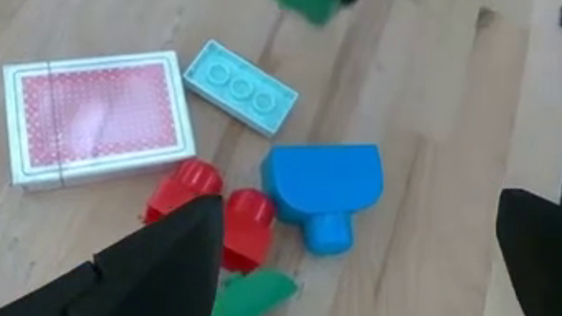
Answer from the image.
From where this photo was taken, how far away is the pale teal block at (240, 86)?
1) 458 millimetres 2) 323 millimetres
2) 323 millimetres
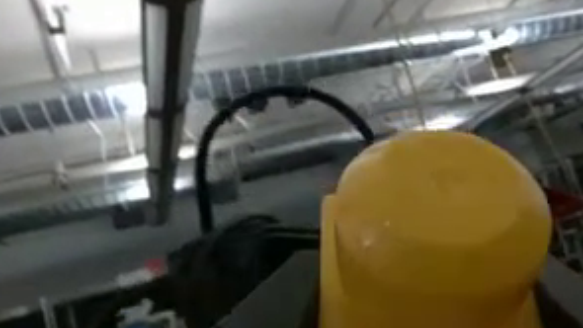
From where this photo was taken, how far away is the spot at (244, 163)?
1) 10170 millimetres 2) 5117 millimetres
2) 5117 millimetres
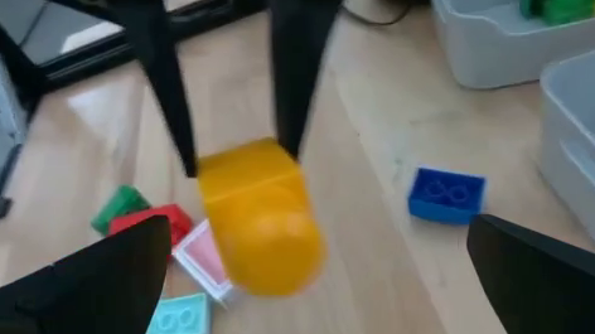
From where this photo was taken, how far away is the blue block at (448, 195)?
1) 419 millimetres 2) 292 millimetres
2) 292 millimetres
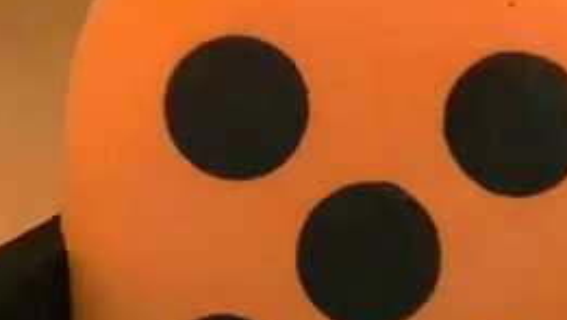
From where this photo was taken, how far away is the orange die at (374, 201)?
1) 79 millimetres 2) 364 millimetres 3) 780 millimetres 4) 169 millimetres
1) 79 millimetres
